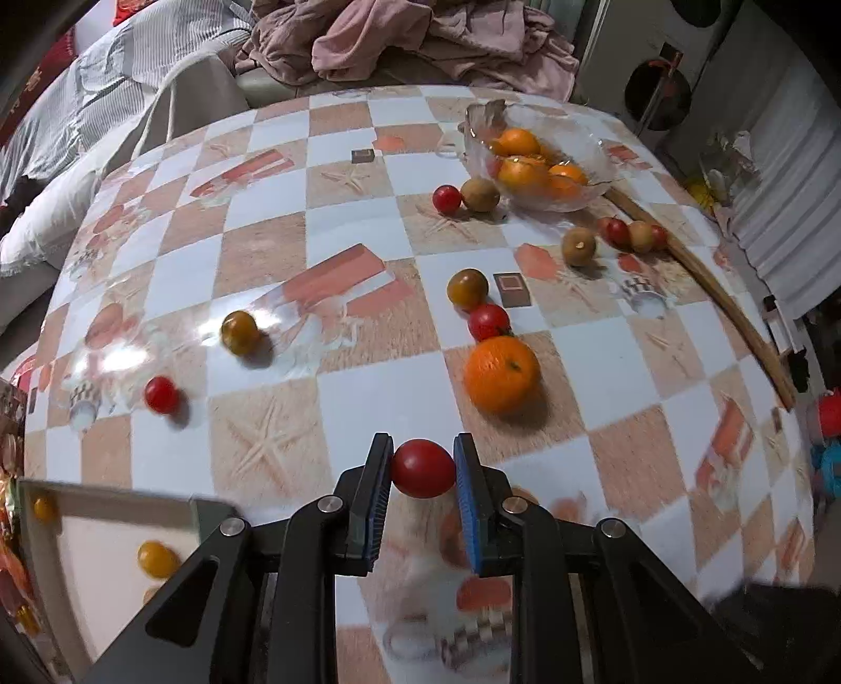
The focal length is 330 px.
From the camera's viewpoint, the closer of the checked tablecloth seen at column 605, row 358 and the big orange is the big orange.
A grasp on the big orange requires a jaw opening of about 3.6 cm.
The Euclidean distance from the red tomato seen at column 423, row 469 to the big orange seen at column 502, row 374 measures 5.4 cm.
